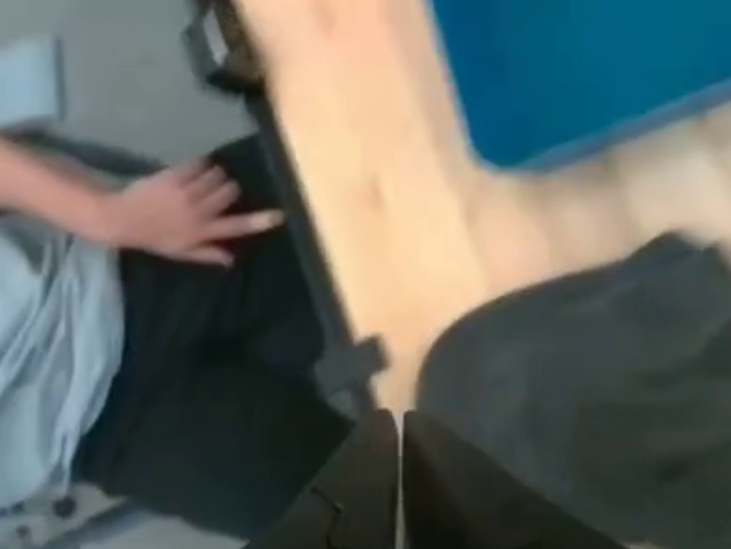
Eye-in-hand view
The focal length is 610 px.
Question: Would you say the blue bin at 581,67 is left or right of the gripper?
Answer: Right, no doubt.

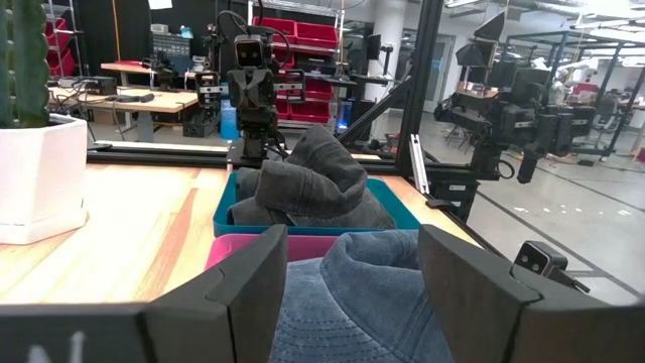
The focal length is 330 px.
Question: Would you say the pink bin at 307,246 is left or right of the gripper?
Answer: Left, no doubt.

